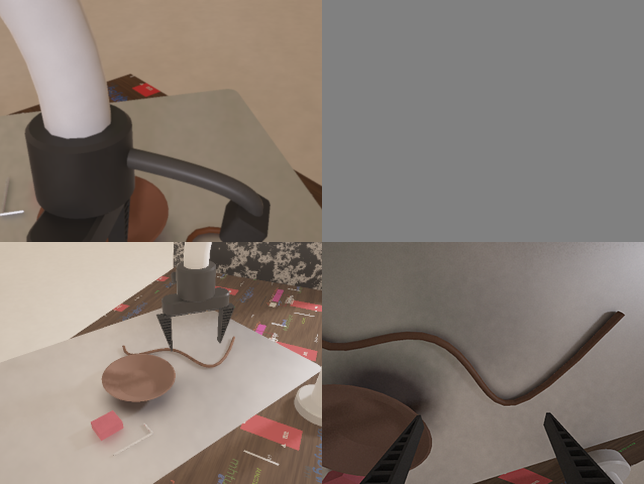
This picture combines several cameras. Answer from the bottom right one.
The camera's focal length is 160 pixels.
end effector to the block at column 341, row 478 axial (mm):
21
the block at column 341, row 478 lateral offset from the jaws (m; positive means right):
-0.187
